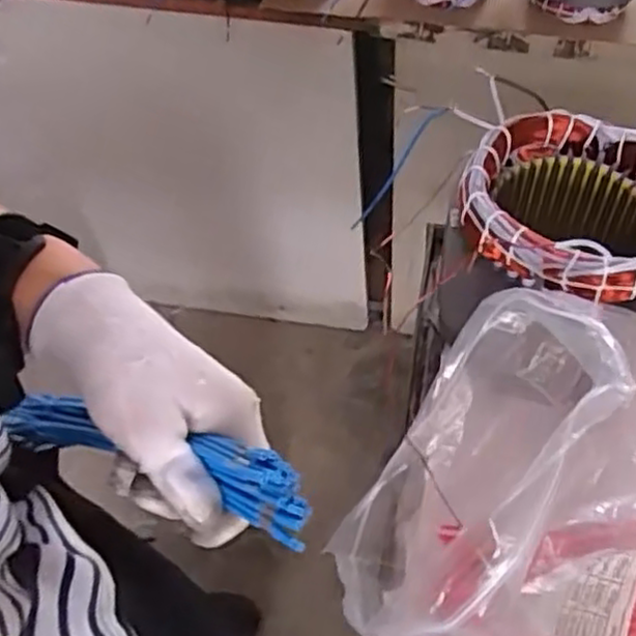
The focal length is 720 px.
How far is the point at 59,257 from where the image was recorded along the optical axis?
1.149ft

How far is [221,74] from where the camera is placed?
42.48 inches

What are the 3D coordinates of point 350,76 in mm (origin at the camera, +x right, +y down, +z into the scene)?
(47, -345, 1007)

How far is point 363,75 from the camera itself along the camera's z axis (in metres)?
1.011

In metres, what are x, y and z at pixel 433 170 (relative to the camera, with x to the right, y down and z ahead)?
(0.181, -0.232, 1.105)

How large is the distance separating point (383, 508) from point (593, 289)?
0.634ft

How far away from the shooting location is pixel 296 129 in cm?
114.7

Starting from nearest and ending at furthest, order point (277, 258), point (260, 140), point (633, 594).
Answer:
point (633, 594)
point (260, 140)
point (277, 258)

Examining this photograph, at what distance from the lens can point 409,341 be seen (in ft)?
5.064

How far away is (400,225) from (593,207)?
0.756 meters

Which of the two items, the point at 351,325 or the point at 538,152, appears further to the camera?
the point at 351,325

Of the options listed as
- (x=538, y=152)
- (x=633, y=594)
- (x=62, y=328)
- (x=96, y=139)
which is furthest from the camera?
(x=96, y=139)

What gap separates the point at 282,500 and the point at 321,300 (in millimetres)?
1213

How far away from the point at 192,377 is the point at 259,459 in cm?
5.5

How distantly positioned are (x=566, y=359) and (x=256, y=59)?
0.767 m

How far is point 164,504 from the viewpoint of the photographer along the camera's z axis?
0.343m

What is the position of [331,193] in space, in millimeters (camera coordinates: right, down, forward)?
(26, -219, 1251)

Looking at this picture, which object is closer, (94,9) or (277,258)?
(94,9)

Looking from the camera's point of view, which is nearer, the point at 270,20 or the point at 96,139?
the point at 270,20

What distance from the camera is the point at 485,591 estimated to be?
0.278 m

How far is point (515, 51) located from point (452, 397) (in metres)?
0.660

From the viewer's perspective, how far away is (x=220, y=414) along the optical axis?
0.340 m

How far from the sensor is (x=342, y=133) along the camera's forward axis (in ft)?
3.683
